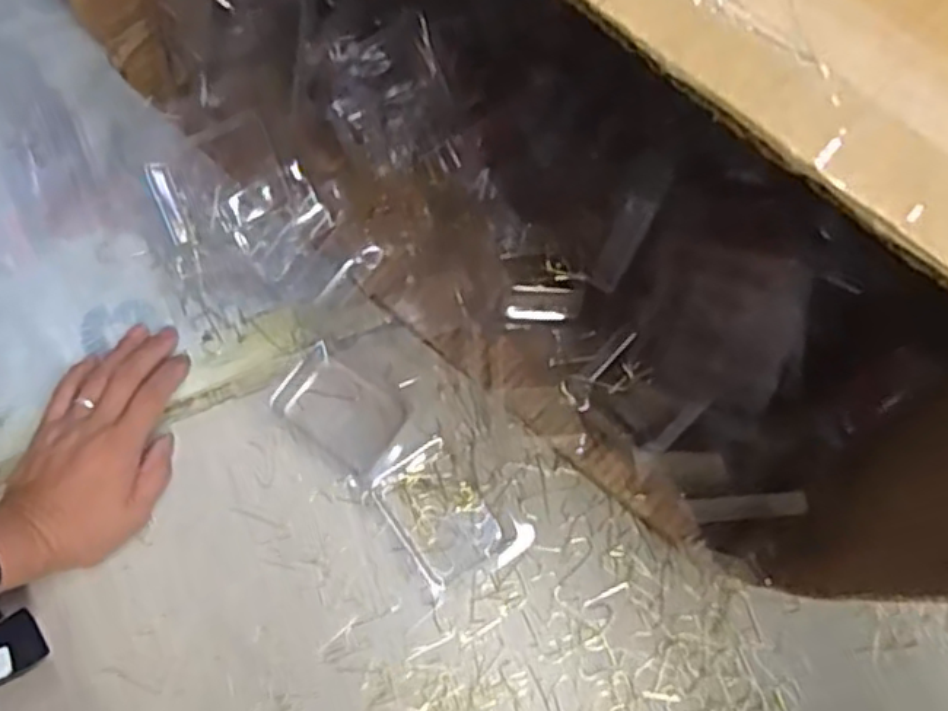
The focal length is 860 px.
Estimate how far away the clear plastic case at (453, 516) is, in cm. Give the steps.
Edge pixels: (398, 445), (480, 570)
Physical size: about 9.2 cm
Apparent size = sqrt((480 - 398)^2 + (570 - 445)^2) = 149 px
Distance from the camera = focal length * physical size / apparent size = 860 * 9.2 / 149 = 53.1 cm
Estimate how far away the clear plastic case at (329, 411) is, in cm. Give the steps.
Edge pixels: (292, 370), (390, 448)
Physical size: about 7.9 cm
Apparent size = sqrt((390 - 292)^2 + (448 - 370)^2) = 125 px
Distance from the camera = focal length * physical size / apparent size = 860 * 7.9 / 125 = 54.4 cm
